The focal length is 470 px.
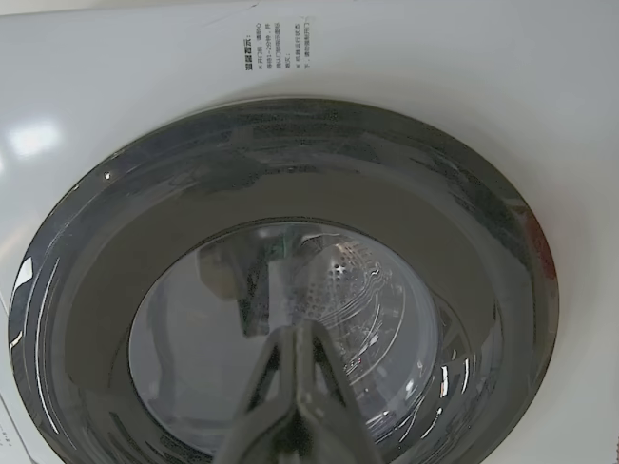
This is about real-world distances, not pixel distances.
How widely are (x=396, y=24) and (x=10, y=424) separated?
1.824ft

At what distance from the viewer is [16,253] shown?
418mm

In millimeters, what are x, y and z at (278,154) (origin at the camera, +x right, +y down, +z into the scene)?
(-25, -59, 375)

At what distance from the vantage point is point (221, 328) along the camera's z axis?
1.588 ft

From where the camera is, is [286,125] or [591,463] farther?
[591,463]

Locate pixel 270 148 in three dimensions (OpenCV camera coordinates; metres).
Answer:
(-0.030, -0.063, 0.373)

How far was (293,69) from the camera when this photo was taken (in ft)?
1.264

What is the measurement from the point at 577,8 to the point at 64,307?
50.5 cm

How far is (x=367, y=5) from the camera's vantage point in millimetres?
382

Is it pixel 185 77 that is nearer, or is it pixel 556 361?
pixel 185 77

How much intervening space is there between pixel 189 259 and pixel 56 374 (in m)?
0.161

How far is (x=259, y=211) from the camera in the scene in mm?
389

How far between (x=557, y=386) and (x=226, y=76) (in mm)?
501

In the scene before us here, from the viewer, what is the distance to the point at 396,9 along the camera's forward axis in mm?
395

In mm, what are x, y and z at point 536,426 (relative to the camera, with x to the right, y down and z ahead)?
(285, 243, 564)

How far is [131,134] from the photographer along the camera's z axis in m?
0.384

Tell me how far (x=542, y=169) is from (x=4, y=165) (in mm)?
483

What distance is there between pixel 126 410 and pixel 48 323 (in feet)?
0.403

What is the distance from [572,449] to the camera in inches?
23.16

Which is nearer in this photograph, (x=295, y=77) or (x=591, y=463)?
(x=295, y=77)

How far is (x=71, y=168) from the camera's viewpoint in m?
0.392
